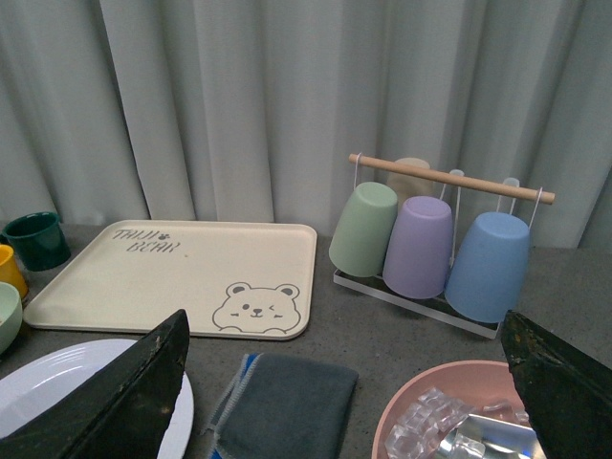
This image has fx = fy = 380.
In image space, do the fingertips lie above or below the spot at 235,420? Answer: In the frame, the fingertips are above the spot at 235,420.
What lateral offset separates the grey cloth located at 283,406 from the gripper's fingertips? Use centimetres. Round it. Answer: 3 centimetres left or so.
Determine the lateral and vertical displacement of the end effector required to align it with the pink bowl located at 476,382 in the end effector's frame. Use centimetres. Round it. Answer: Move the gripper 13 centimetres right and 20 centimetres down.
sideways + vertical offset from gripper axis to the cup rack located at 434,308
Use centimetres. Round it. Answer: The alignment correction needed for the cup rack located at 434,308 in the end effector's frame is 16 centimetres right and 26 centimetres down.
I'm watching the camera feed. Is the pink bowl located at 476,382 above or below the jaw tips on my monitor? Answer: The pink bowl located at 476,382 appears below the jaw tips in the camera image.
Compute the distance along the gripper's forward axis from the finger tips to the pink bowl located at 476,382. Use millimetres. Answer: Close to 137 millimetres.
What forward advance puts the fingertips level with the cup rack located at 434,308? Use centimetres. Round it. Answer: Approx. 30 centimetres.
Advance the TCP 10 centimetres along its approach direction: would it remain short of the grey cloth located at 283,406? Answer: Yes.
